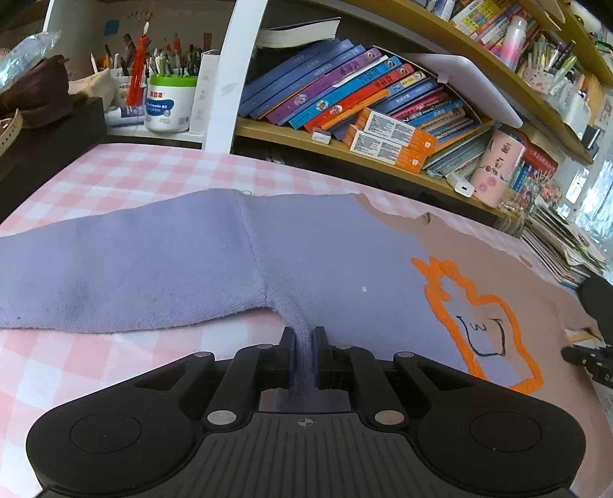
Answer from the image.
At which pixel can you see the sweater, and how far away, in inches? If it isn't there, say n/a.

<329, 261>, 9 in

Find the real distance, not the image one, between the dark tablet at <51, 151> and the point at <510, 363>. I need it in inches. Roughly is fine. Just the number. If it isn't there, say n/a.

n/a

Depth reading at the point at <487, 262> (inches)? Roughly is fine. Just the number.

13

